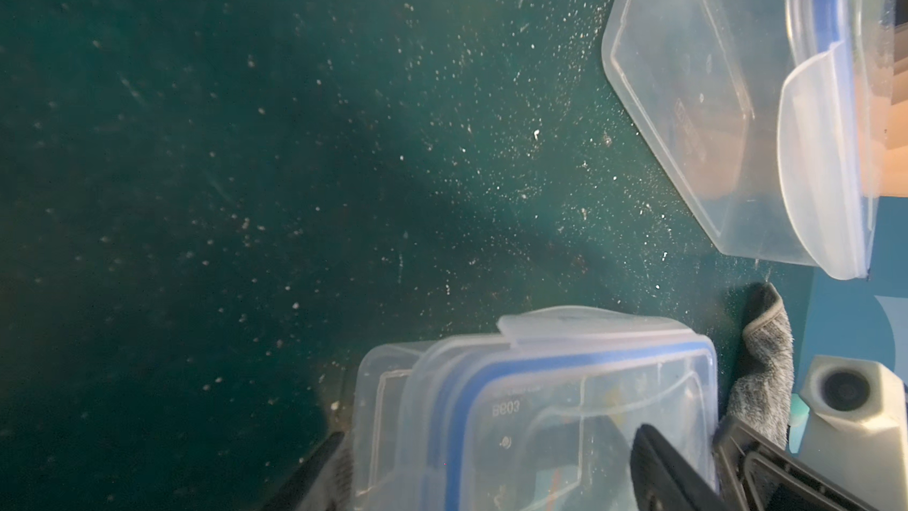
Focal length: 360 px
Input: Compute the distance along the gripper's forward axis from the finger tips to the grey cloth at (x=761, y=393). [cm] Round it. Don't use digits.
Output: sixteen centimetres
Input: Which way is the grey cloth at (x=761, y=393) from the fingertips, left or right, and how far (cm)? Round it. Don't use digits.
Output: right: twenty-four centimetres
